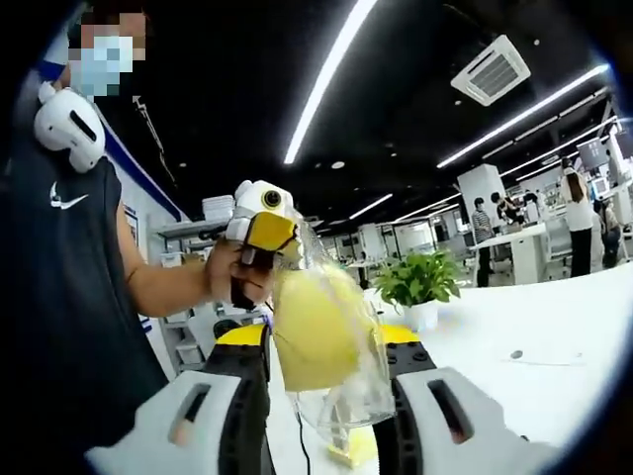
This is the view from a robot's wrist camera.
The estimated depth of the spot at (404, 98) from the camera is 197 cm.
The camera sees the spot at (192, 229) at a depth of 219 cm.
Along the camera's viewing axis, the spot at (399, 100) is 202 cm out.
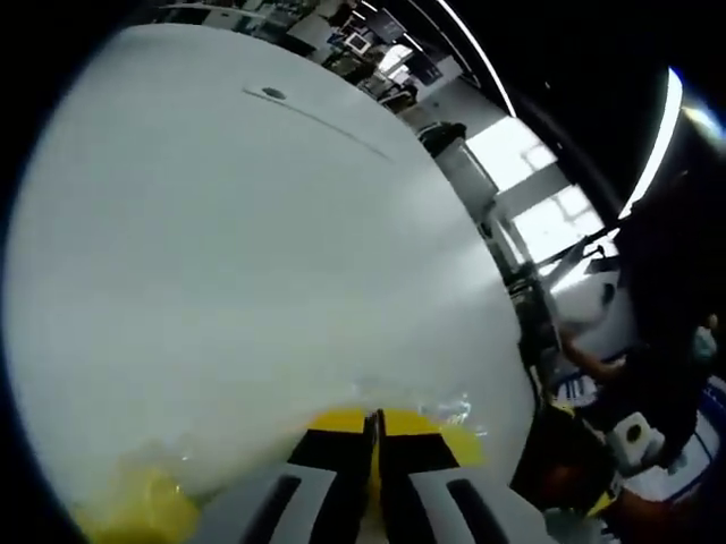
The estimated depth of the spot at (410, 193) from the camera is 37 cm.
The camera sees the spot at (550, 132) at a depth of 271 cm.
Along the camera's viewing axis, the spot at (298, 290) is 14 cm out.
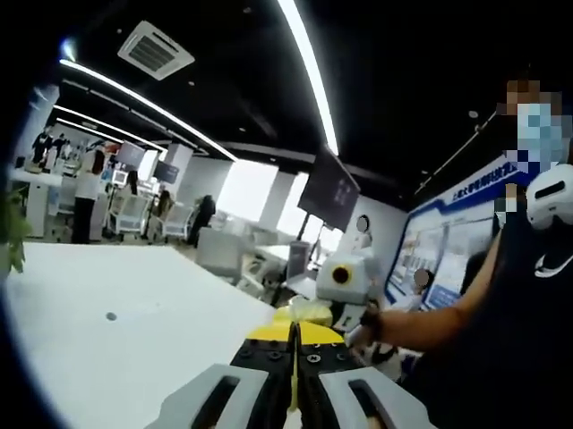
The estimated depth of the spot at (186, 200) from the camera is 566 cm.
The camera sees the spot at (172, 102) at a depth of 264 cm.
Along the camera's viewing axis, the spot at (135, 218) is 192 cm out.
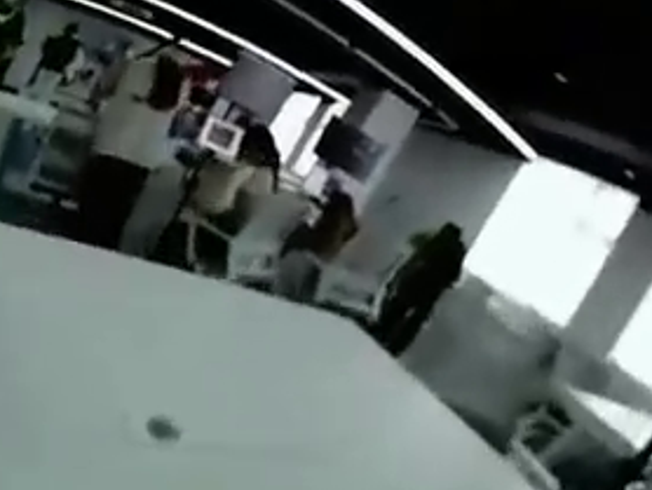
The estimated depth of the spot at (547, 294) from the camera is 494 cm.
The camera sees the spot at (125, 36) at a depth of 595 cm.
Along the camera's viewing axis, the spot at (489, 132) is 613 cm out.
